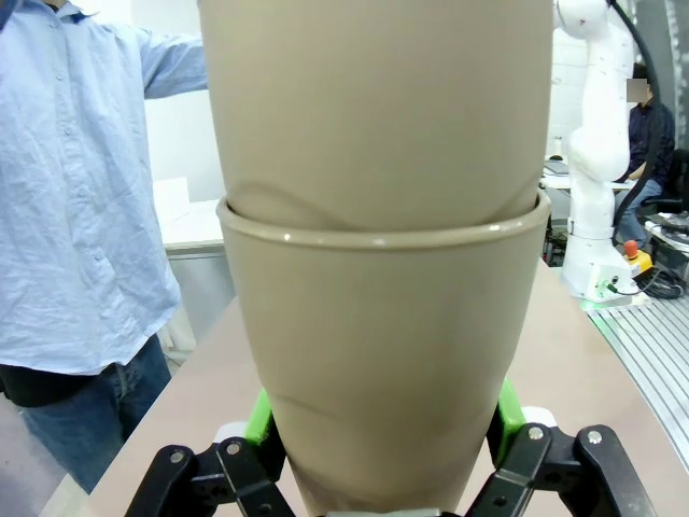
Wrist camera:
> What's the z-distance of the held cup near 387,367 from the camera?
around 7.2 centimeters
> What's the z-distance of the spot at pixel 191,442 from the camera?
around 37.7 centimeters
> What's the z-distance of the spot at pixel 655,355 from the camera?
around 59.9 centimeters
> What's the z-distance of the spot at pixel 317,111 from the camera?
around 5.4 centimeters
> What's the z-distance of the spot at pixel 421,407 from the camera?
around 7.8 centimeters
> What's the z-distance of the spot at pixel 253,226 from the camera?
around 6.7 centimeters
